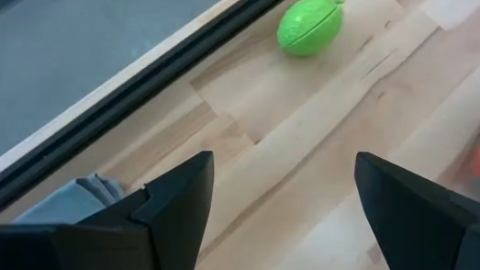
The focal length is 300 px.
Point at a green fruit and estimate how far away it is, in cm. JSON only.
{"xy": [309, 26], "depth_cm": 25.7}
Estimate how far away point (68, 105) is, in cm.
111.1
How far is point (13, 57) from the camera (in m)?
1.16
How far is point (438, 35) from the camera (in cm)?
30.9
